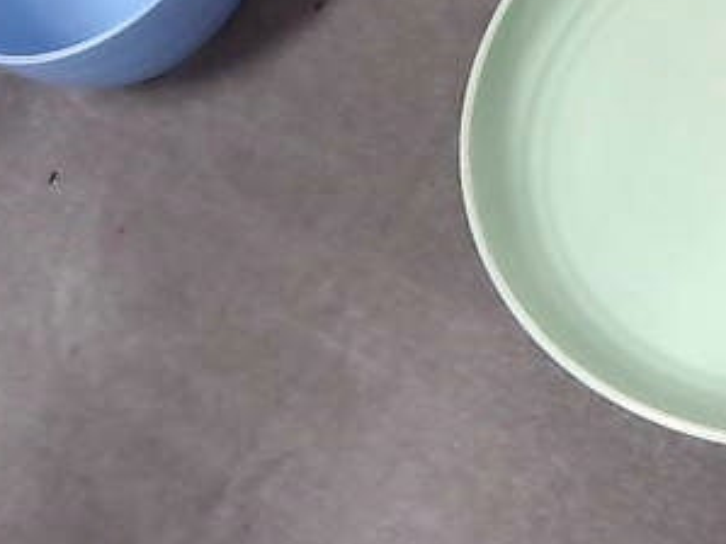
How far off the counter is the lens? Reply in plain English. It's 12.3 inches up.
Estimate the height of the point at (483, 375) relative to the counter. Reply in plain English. It's 0.0 inches up.
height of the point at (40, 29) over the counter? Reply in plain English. It's 0.8 inches up.
